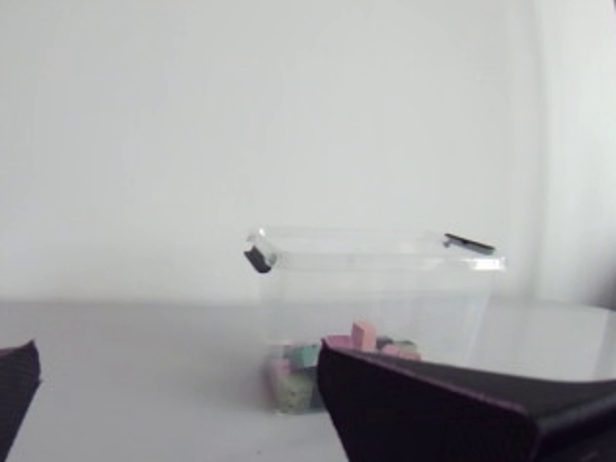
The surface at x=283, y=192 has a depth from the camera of 82 cm.
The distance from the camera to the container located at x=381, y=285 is 43 cm.
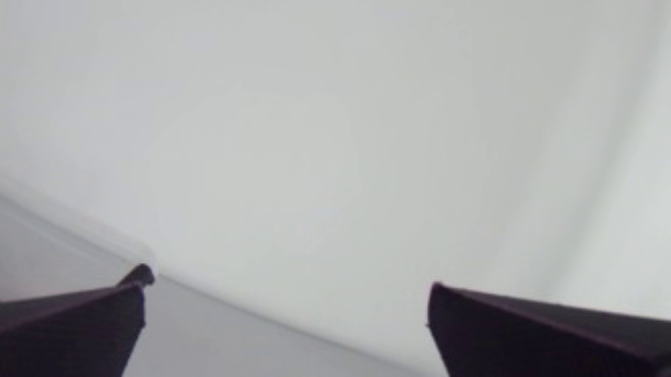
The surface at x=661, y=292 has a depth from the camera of 74 cm.
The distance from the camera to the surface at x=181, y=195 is 68 cm.
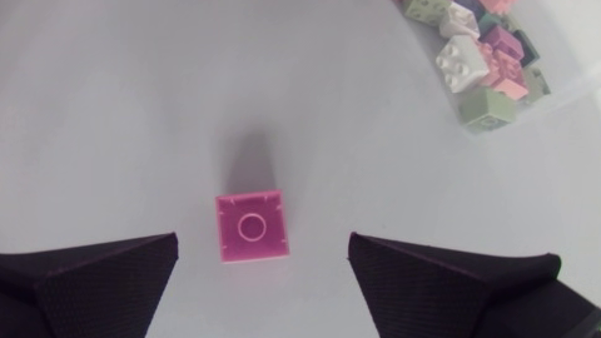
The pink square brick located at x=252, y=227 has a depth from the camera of 13 cm.
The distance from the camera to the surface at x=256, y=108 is 17 cm.
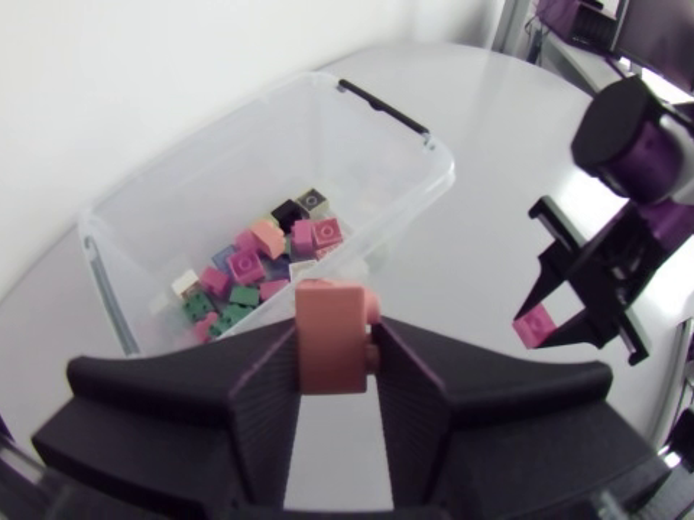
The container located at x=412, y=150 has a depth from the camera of 27 cm.
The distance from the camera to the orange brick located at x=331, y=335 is 9 cm.
